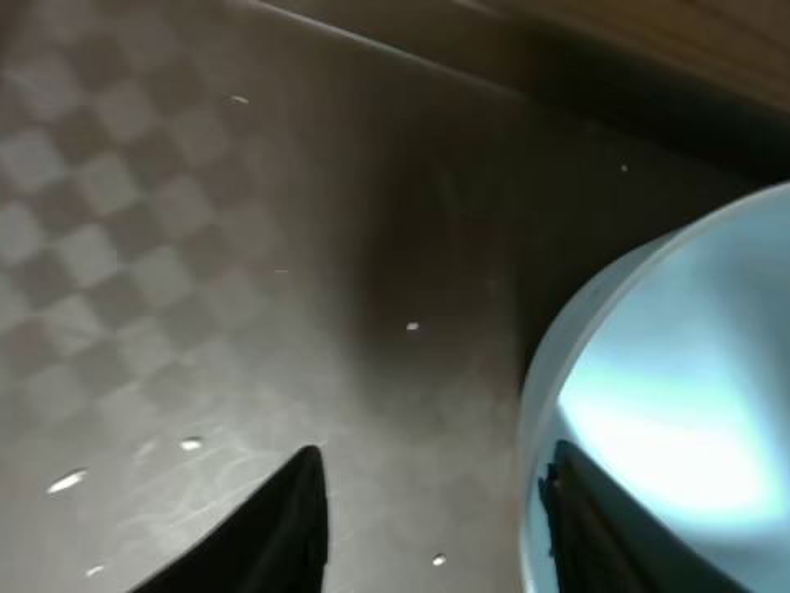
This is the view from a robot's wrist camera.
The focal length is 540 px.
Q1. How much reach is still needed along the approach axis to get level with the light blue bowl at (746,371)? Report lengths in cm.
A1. ~4.4 centimeters

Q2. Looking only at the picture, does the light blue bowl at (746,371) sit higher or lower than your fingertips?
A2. higher

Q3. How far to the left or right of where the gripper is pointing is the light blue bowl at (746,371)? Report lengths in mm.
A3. right 81 millimeters

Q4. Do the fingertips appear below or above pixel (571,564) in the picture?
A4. above

